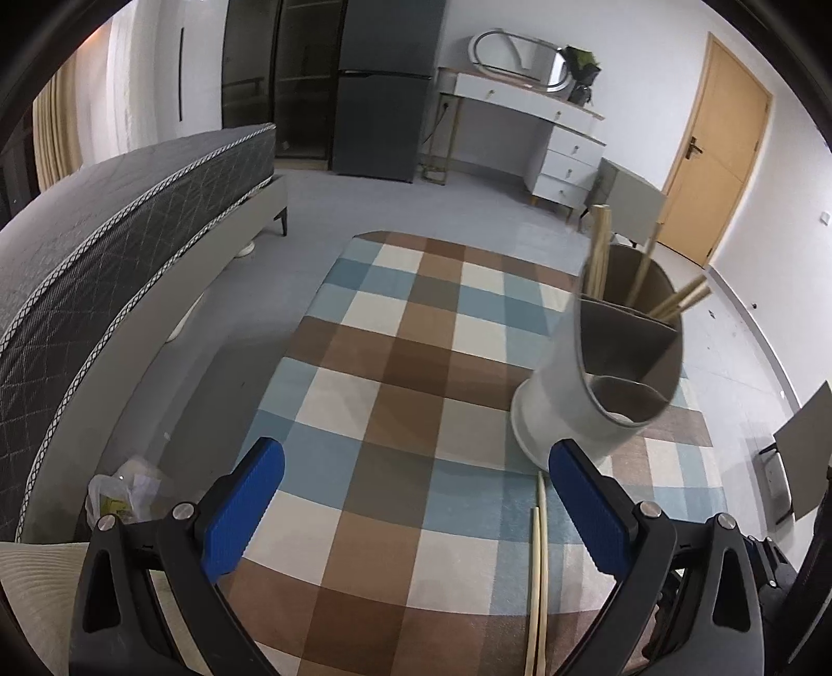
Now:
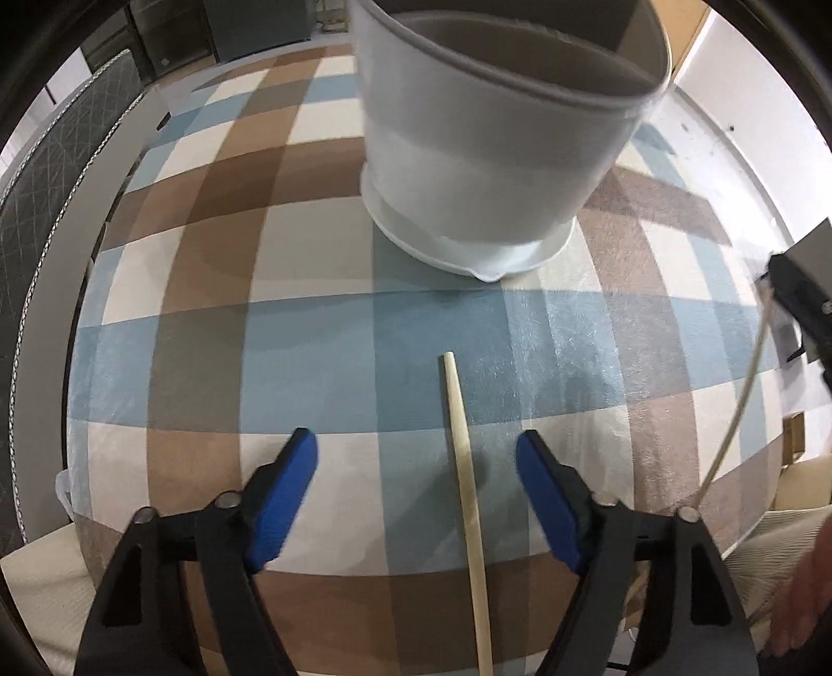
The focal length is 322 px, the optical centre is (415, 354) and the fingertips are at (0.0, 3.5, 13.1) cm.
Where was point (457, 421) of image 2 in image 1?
[536, 541]
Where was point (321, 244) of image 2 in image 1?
[478, 436]
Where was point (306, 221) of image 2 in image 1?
[470, 418]
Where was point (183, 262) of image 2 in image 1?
[378, 412]
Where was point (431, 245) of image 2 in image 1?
[539, 455]
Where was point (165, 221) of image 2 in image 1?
[359, 372]
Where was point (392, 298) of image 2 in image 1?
[513, 476]
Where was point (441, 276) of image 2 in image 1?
[537, 468]
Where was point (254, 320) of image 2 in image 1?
[436, 473]
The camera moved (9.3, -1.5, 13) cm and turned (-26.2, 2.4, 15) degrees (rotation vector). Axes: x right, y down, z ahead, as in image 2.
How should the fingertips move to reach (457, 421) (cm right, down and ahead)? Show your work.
Same point in image 1: (536, 541)
Lens distortion: too large to triangulate
Estimated depth ≈ 13.1 cm
Right of the camera = (x − centre x) × depth / focal length = (457 − 415) × 13.1 / 322 = 1.7 cm
Down from the camera = (y − centre y) × depth / focal length = (421 − 354) × 13.1 / 322 = 2.7 cm
From the fingertips = (right, down, depth) − fingertips = (1.7, 2.7, 13.1) − (0.0, 3.5, 13.1) = (1.7, -0.8, 0.0) cm
Between the fingers? yes
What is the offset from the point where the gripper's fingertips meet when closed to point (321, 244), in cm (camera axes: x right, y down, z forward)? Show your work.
Same point in image 1: (478, 436)
Lens distortion: too large to triangulate
Estimated depth ≈ 15.5 cm
Right of the camera ≈ -4.9 cm
Down from the camera ≈ -5.8 cm
From the fingertips = (right, down, depth) − fingertips = (-4.9, -5.8, 15.5) − (0.0, 3.5, 13.1) = (-4.9, -9.3, 2.4) cm
Between the fingers? no
